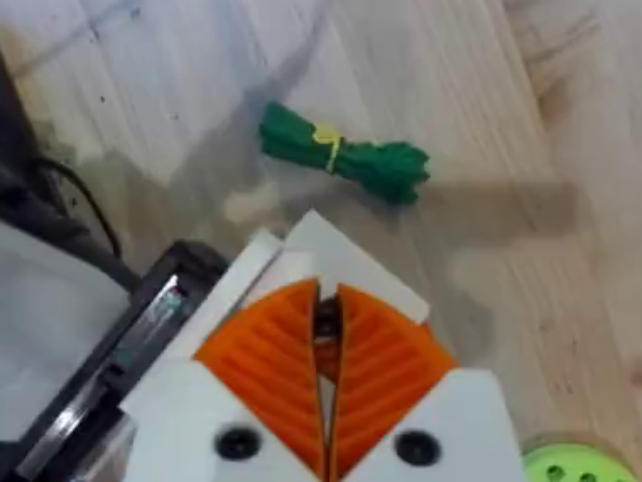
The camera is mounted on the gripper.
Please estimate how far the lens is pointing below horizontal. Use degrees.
84
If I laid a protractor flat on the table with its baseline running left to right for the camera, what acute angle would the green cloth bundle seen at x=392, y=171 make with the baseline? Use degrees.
21
